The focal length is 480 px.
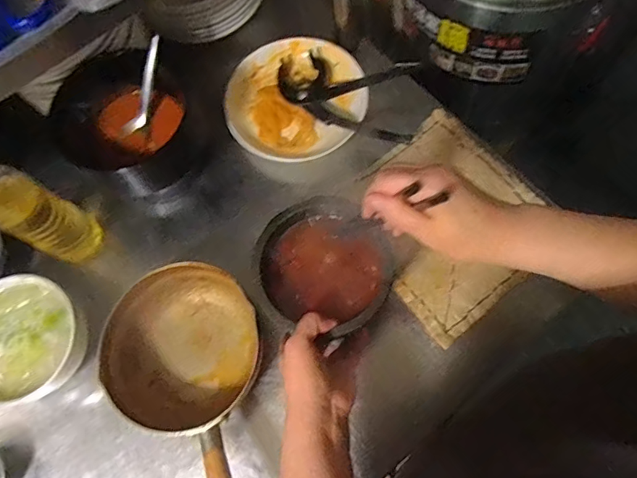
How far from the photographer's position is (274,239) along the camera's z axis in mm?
533

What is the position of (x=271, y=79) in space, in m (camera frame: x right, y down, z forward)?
(-0.068, -0.232, 0.705)

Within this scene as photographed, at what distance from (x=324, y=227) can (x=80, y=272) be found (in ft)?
1.156

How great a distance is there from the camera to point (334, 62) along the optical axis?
2.285 feet

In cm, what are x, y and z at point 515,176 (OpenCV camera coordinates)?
(26.3, -8.3, 63.5)

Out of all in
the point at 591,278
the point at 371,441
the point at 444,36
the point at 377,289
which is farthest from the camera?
the point at 444,36

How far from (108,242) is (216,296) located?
17.9 cm

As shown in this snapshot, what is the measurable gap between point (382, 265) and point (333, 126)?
243 millimetres

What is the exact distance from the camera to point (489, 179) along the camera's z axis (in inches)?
25.20

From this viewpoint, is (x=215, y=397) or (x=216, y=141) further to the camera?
(x=216, y=141)

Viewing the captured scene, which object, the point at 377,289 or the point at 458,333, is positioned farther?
the point at 458,333

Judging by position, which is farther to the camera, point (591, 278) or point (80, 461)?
point (80, 461)

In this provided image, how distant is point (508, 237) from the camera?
37.5cm

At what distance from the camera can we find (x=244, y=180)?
0.692 m

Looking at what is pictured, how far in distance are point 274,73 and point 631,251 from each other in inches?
20.66

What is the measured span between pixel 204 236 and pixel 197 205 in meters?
0.048

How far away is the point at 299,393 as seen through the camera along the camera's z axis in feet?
1.396

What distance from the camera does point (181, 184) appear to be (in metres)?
0.684

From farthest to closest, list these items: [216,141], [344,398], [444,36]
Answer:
[444,36] → [216,141] → [344,398]

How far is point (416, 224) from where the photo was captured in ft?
1.302

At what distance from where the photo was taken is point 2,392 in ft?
1.808

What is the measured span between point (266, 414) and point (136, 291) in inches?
8.51

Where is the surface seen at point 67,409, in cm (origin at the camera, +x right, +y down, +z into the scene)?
(-30.3, 20.7, 59.0)
